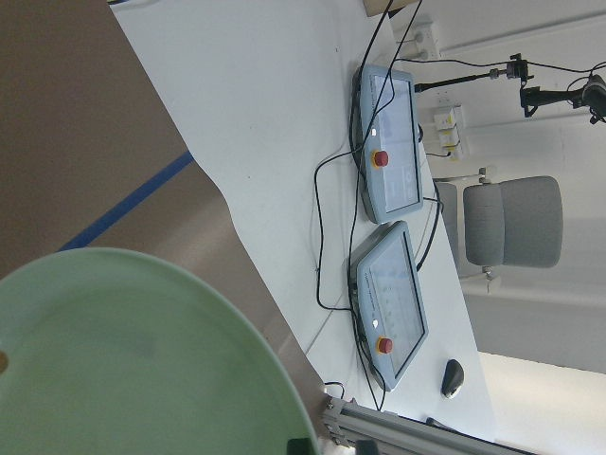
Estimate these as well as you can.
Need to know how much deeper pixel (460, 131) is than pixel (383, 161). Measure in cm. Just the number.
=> 152.2
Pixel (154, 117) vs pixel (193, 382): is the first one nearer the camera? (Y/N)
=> N
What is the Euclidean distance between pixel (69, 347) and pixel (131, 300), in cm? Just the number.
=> 3.8
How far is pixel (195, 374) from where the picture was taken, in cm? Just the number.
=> 21.0
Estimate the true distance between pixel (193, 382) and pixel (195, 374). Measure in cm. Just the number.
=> 0.4
